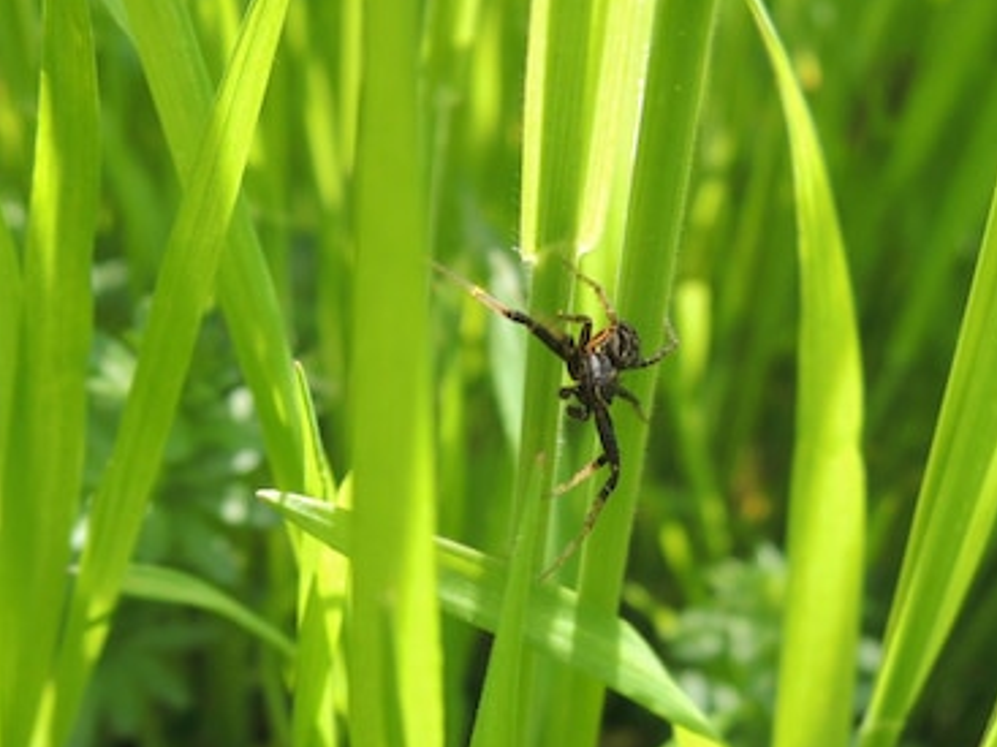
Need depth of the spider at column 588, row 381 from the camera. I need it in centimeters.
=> About 12.4 centimeters from the camera.
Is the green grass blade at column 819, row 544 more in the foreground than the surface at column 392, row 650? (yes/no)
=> No
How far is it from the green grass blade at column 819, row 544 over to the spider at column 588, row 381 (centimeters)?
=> Around 1.7 centimeters.
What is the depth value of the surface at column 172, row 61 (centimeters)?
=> It's about 11.7 centimeters away.
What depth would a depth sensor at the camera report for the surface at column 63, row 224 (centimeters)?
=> The surface at column 63, row 224 sits about 12.2 centimeters away.
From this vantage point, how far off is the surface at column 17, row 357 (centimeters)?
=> Depth: 12.9 centimeters.
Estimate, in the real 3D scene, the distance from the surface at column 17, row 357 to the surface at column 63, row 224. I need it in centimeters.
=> My estimate is 1.0 centimeters.
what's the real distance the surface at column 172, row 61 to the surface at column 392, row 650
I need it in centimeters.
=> That's roughly 3.5 centimeters.
